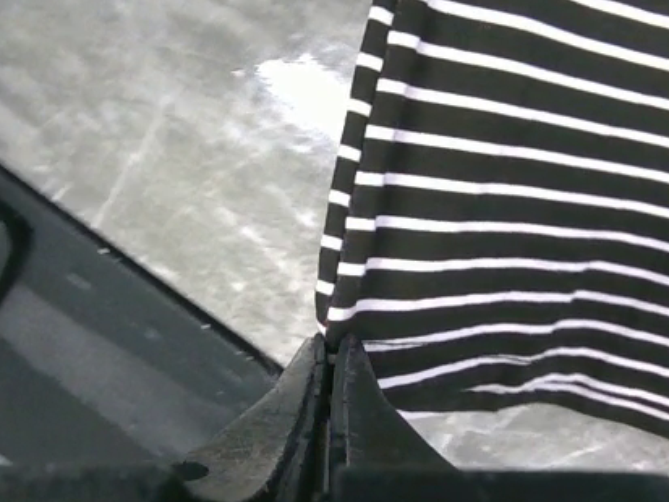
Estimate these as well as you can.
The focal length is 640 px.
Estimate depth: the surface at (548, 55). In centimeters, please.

17.3

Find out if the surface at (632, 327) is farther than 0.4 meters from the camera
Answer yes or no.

No.

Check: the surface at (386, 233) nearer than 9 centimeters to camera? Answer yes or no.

No.

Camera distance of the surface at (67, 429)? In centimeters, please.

26.7

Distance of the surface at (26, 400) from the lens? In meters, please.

0.269

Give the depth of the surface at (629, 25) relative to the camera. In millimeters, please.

167

